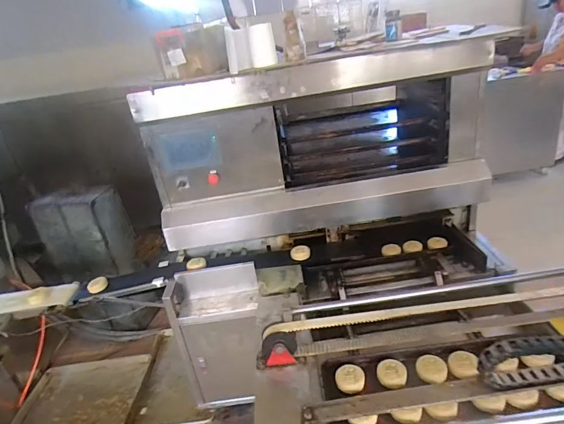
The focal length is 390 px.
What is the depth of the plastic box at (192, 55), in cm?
142.3
